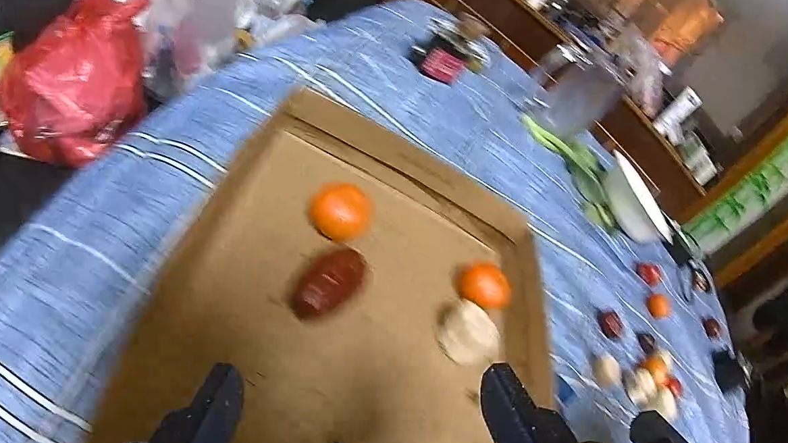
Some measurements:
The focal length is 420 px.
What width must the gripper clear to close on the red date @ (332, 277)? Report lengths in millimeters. 25 millimeters.
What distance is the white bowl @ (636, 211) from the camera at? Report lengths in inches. 18.4 inches.
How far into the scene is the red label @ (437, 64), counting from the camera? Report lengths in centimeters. 44.1 centimeters.
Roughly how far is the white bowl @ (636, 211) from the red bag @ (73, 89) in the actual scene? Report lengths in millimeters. 776 millimeters.
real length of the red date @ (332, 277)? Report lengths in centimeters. 4.4 centimeters.
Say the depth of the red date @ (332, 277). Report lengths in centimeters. 19.8 centimeters.
